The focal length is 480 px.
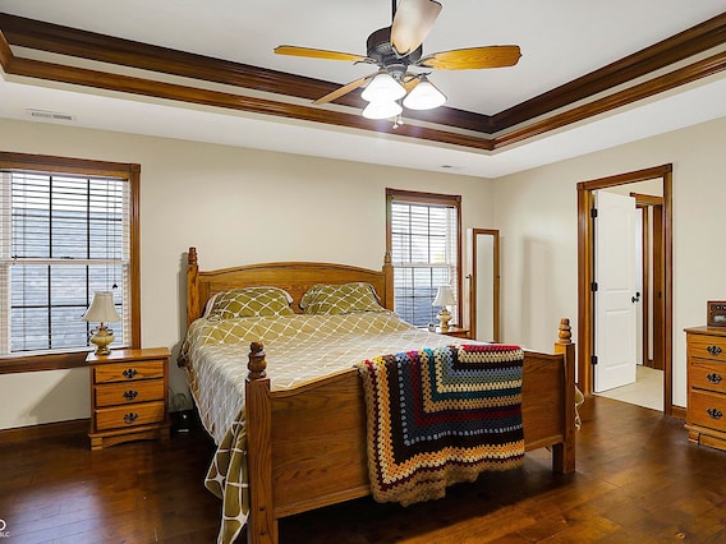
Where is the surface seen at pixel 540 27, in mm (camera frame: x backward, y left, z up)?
(-2925, -1090, 1506)

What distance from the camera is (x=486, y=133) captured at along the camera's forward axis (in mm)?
4721

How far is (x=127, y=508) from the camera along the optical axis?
2.52m

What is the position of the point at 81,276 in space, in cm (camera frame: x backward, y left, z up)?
(-386, 221, -4)

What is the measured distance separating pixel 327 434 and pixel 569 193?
3770 millimetres

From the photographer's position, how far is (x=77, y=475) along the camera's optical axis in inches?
116

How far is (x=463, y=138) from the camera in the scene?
4.41 metres

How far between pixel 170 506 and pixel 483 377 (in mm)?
1757

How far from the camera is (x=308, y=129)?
3813 millimetres

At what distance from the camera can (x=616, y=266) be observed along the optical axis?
4.79m

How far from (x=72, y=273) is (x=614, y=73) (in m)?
4.38

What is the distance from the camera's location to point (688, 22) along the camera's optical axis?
2850 millimetres

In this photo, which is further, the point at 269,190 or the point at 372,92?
the point at 269,190

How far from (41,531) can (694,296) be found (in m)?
4.48

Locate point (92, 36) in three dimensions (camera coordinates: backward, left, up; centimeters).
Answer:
(-311, 171, 150)

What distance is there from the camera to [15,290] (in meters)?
3.66

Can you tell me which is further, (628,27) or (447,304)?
(447,304)

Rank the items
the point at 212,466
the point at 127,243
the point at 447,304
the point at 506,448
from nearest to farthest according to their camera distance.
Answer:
the point at 212,466, the point at 506,448, the point at 127,243, the point at 447,304

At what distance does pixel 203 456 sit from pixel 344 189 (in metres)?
2.74

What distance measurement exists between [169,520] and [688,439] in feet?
11.0

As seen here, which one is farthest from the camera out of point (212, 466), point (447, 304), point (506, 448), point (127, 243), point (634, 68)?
point (447, 304)

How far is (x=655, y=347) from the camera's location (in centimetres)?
586
